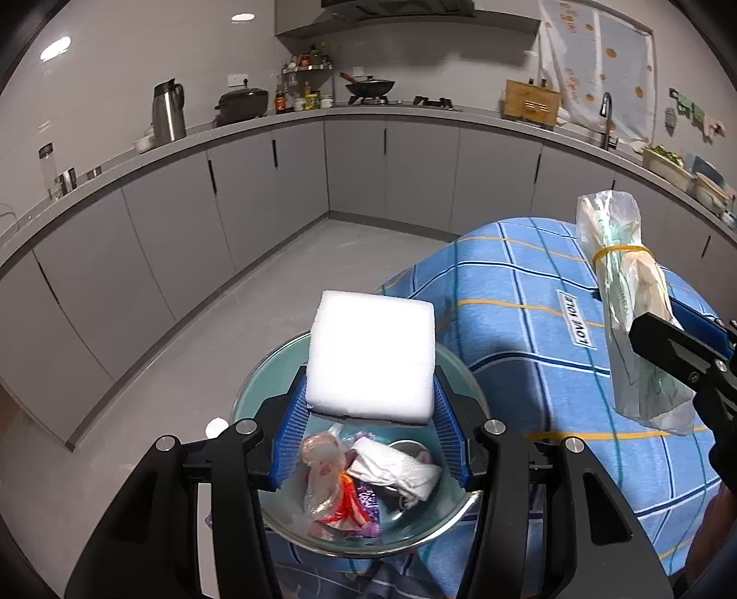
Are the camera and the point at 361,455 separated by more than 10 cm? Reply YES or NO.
YES
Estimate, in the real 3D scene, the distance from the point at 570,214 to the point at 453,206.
About 67.2 cm
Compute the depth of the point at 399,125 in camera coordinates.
About 131.1 cm
